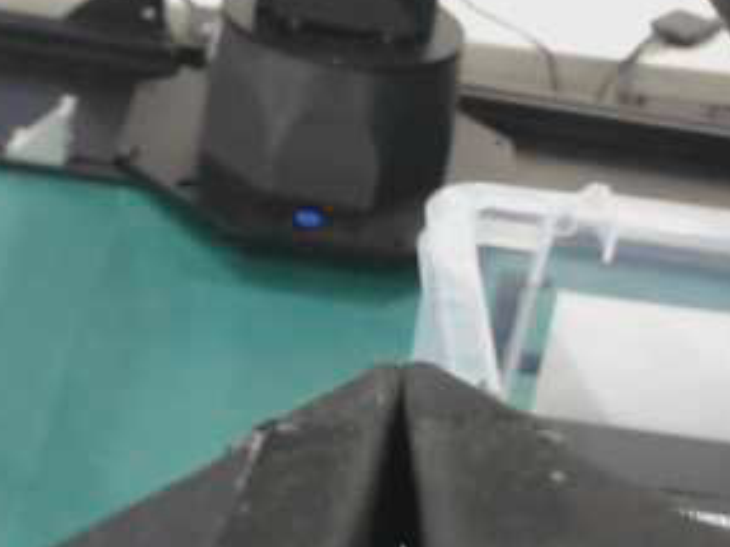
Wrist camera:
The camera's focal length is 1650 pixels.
Looking from the camera, how much further away is the spot at pixel column 146, row 207 than the spot at pixel column 174, row 393? Tell me briefly.
Answer: About 13.3 centimeters further away.
Which is farther away in this picture, the spot at pixel column 230, row 415 or the spot at pixel column 153, row 184? Tell me briefly.
Answer: I'd go with the spot at pixel column 153, row 184.
From the spot at pixel column 230, row 415, how far is the spot at pixel column 146, row 207? Tell me briefly.
Answer: Roughly 17.5 centimeters.
Range to the spot at pixel column 275, row 153? Tell me briefly.
Answer: Roughly 77.7 centimeters.
